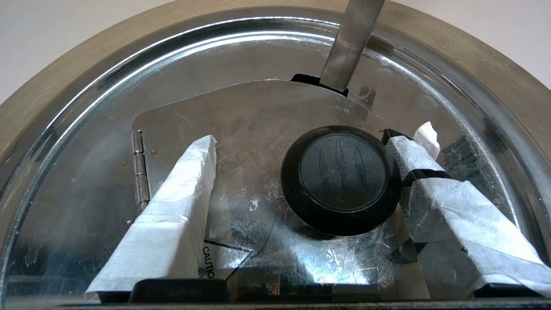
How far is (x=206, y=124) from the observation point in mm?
129

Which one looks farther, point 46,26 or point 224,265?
point 46,26

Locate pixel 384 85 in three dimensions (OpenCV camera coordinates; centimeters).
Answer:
(5.5, -3.6, 14.3)

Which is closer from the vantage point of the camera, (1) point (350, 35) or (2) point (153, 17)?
(1) point (350, 35)

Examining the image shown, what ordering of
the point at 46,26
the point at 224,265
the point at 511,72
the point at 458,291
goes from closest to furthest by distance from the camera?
the point at 458,291 → the point at 224,265 → the point at 511,72 → the point at 46,26

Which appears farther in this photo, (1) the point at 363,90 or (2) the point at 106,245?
(1) the point at 363,90

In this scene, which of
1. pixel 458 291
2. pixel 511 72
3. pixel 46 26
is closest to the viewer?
pixel 458 291

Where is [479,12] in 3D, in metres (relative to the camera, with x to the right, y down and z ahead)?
(0.115, -0.081, 0.156)

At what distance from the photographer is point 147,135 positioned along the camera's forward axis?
0.418 ft

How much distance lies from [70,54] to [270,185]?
13.6 cm

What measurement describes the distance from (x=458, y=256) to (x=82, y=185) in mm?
139

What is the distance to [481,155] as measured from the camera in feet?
0.42

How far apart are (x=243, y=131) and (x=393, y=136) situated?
6.6 centimetres

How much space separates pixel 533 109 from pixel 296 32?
12.1 cm

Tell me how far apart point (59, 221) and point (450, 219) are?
14.1 centimetres

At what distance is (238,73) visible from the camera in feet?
0.48

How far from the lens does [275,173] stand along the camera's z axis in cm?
12.0

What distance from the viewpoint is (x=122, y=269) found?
6.4 centimetres

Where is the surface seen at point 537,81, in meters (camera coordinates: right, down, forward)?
(0.125, -0.036, 0.131)

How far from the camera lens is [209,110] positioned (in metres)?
0.13

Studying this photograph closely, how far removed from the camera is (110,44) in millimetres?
154

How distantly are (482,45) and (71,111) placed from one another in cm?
21.3

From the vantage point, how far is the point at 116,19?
0.18m
